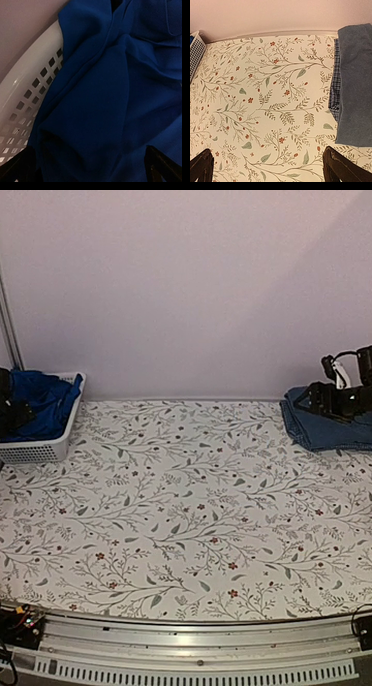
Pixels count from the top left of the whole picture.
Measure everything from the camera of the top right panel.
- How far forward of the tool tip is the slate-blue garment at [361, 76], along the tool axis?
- Roughly 11.1 centimeters.
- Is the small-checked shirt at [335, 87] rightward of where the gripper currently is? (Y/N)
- Y.
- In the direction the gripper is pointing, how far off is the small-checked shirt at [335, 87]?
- Roughly 16.4 centimeters ahead of the tips.
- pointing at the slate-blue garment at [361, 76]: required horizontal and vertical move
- About 16.2 centimeters right and 3.2 centimeters up.
